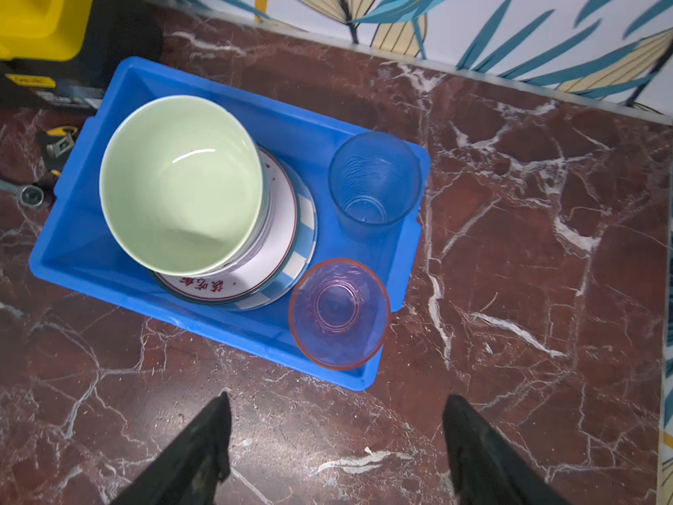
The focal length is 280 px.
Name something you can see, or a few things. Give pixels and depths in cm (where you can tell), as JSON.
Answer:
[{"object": "blue-and-white striped plate", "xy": [307, 218], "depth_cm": 37.1}, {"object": "bluish tumbler", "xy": [371, 183]}, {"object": "plastic bin", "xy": [78, 236], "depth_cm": 31.7}, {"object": "white plate", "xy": [200, 284]}, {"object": "pale green bowl", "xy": [181, 183], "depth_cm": 31.5}, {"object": "pinkish tumbler", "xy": [339, 313]}]

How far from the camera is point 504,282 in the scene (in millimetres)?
388

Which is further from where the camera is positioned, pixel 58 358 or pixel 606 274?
pixel 606 274

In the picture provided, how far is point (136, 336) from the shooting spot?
1.220ft

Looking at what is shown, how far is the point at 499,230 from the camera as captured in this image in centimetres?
39.8

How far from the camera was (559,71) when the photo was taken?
1.384 feet

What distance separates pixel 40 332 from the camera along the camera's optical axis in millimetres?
371

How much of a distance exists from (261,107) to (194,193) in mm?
117

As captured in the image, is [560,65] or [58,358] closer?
[58,358]

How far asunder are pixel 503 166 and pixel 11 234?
2.284 ft

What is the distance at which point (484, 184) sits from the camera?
16.03 inches

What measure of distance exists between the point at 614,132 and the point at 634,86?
0.07m

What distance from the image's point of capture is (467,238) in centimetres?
39.6

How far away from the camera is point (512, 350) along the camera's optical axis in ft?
1.24

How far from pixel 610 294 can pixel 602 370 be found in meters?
0.10

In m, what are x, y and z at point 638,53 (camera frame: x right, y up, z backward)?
(0.400, 0.247, -0.374)

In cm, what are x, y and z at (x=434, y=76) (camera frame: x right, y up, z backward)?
(15.0, 25.1, -43.0)

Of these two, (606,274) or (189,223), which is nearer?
(189,223)
